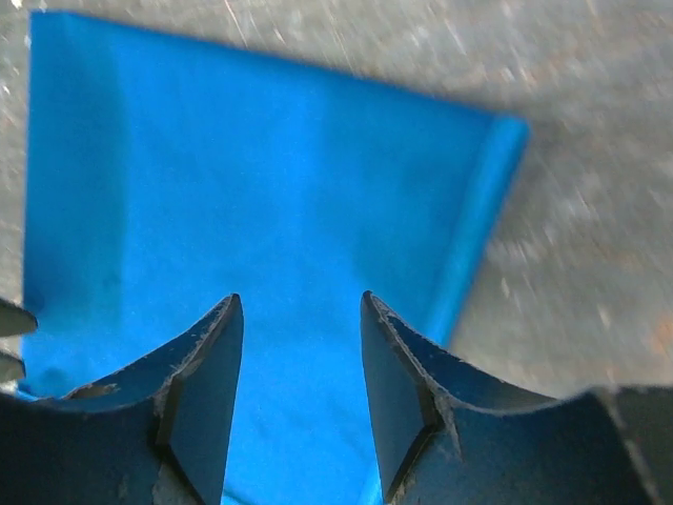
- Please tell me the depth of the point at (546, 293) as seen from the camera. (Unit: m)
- 0.169 m
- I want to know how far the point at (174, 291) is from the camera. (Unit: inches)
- 9.4 in
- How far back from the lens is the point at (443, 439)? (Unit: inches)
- 2.4 in
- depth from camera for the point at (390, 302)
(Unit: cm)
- 19.2 cm
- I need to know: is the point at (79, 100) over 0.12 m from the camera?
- yes
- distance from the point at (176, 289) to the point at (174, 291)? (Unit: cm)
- 0.2 cm
